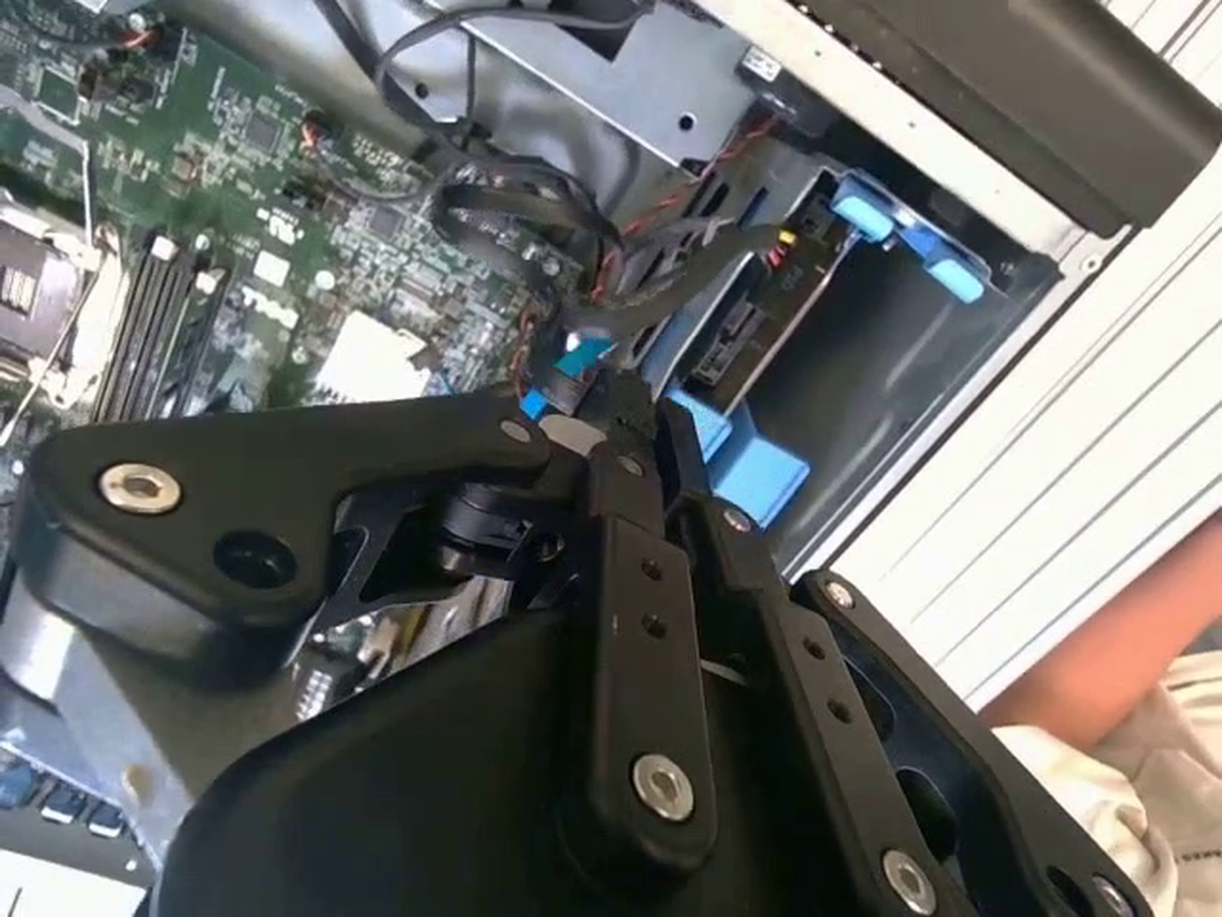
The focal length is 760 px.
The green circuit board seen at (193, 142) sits 31.1 cm from the camera.
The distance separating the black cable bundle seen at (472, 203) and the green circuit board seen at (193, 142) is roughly 11.7 cm.
